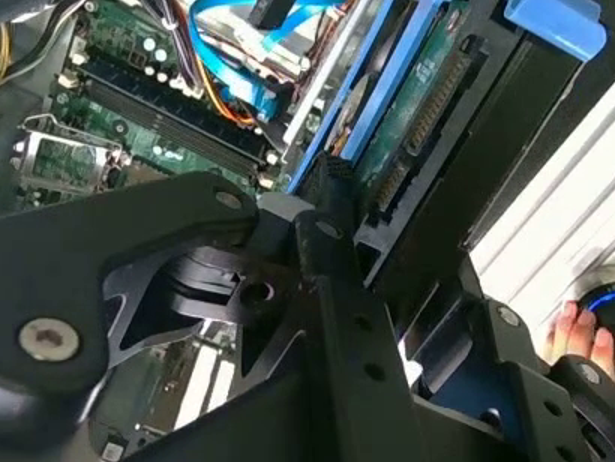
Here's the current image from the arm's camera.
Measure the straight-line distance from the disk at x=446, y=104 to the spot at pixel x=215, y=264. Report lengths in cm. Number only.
5.5
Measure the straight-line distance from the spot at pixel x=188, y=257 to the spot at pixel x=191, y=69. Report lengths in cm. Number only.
28.9
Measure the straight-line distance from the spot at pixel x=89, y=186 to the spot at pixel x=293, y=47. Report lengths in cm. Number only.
19.0
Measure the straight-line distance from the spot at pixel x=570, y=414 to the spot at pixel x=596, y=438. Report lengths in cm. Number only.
2.1
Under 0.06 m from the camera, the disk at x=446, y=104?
no
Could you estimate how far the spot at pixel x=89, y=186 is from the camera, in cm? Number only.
46.7
